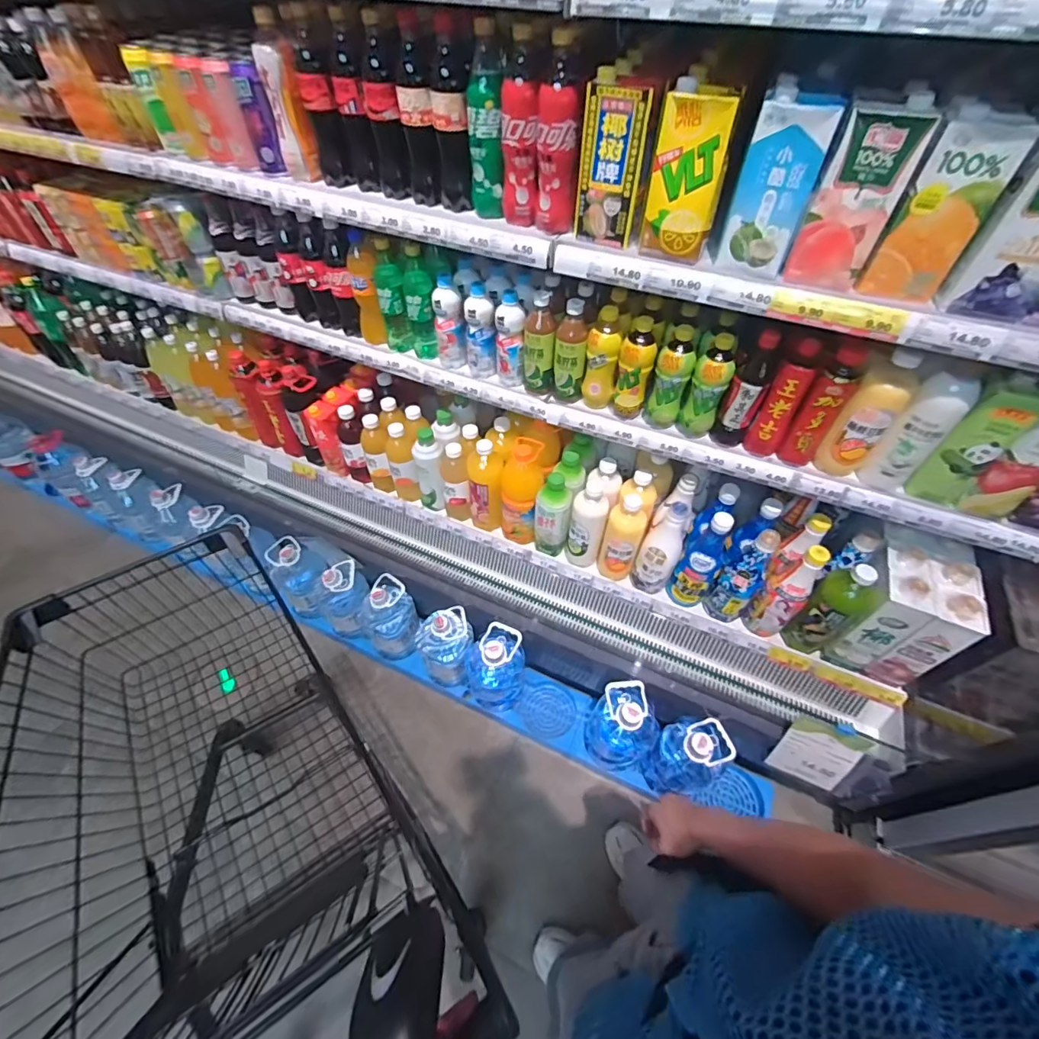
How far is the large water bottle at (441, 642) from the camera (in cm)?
132.9
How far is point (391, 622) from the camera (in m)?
1.30
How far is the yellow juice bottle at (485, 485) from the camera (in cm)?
121.8
